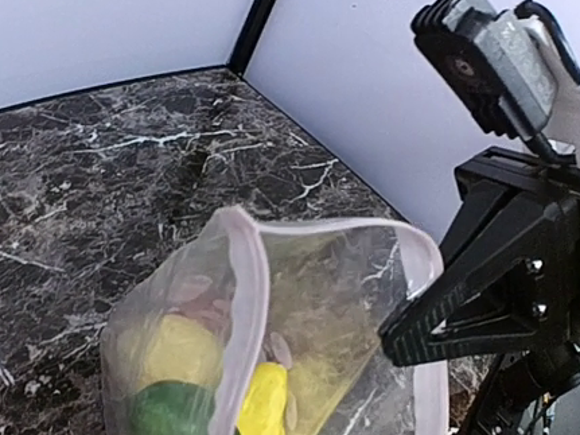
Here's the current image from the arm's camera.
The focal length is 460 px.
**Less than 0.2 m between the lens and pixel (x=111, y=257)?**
No.

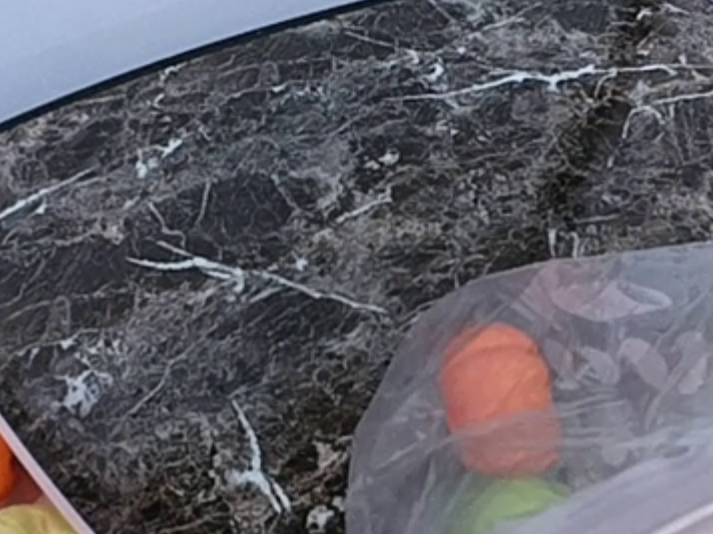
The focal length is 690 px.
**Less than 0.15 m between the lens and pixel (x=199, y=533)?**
No.

